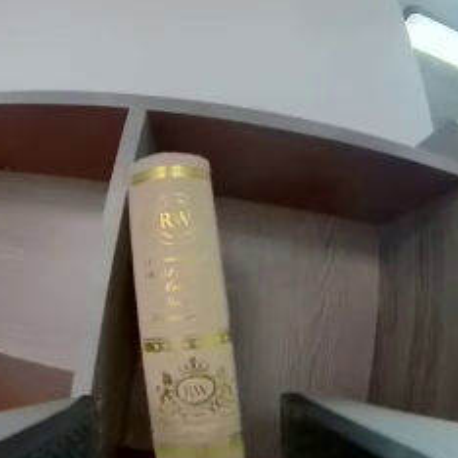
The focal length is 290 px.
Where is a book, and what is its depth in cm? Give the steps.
Pixel: (186, 349)
Edge pixels: (144, 377), (235, 367)
Span in the image = sqrt((235 - 144)**2 + (377 - 367)**2) = 92 px
True span ~ 4.2 cm
Depth = focal length * true span / span in the image = 290 * 4.2 / 92 = 13.2 cm
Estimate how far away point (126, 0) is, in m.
0.368
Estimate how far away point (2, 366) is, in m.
0.235
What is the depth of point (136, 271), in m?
0.138
